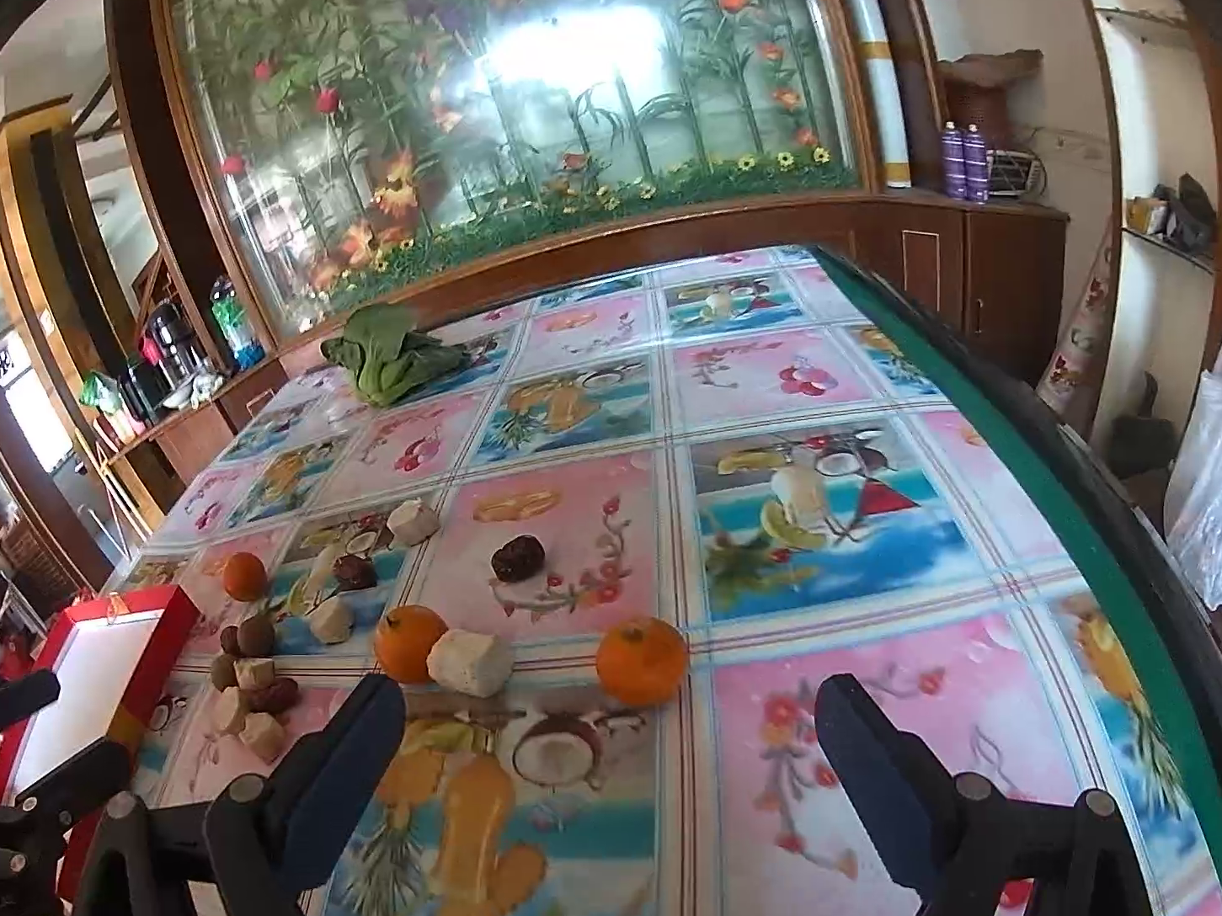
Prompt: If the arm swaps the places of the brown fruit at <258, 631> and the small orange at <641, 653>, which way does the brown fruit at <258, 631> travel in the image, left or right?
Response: Right.

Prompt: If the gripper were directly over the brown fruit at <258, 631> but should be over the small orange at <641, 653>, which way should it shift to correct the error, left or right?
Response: Right.

